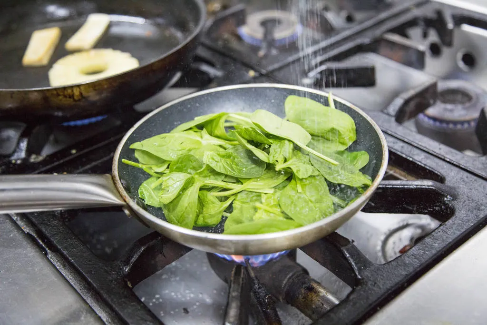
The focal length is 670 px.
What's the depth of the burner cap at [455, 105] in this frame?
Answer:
I'd say 808mm.
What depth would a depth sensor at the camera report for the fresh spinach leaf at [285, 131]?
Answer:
I'd say 618mm.
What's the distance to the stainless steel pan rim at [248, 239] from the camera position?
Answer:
The depth is 531mm.
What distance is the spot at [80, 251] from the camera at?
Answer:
Estimated at 597mm.
